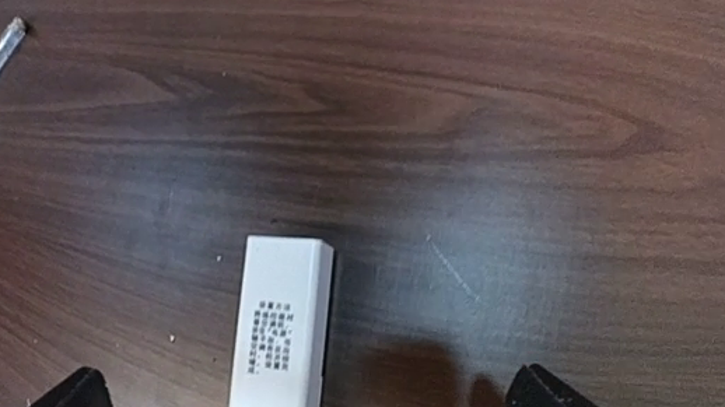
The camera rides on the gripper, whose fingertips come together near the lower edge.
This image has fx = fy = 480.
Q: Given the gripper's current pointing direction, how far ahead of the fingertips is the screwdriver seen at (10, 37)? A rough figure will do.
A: 25 centimetres
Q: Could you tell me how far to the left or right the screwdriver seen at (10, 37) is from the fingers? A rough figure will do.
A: 22 centimetres left
